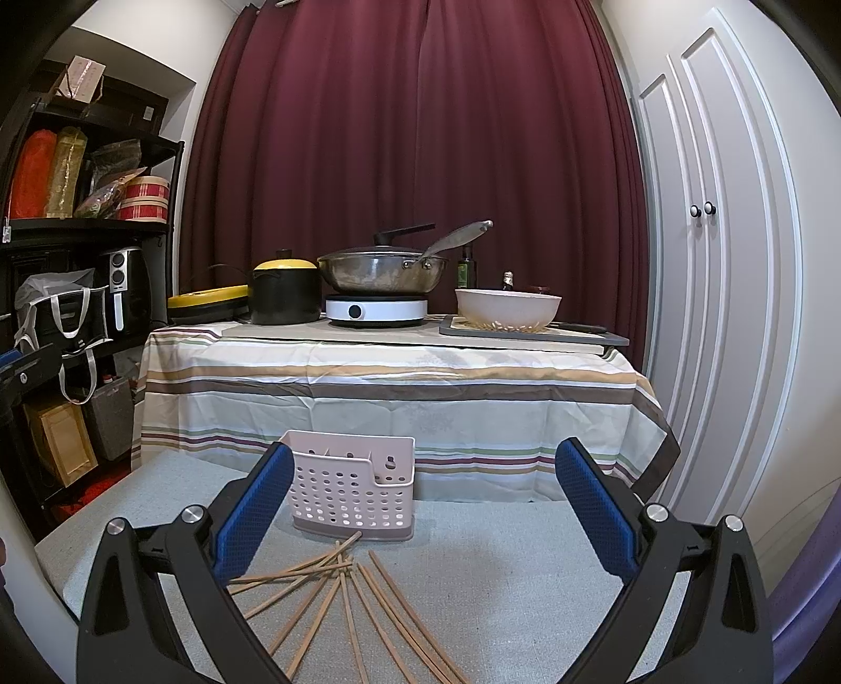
Q: Is the yellow lid nearer the camera than the striped cloth, or is it the reverse?
A: striped cloth
Q: Work out which of the cream bowl and the grey tabletop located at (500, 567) is closer to the camera.
A: grey tabletop
Q: how far away is the pale pink perforated utensil basket from the camera in this shot
Answer in cm. Digits only.
A: 38.8
Q: Need the cream bowl's length. Answer in cm. Digits only.
A: 20.8
Q: Which one is closer up, the dark red curtain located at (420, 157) or the induction hob?
A: induction hob
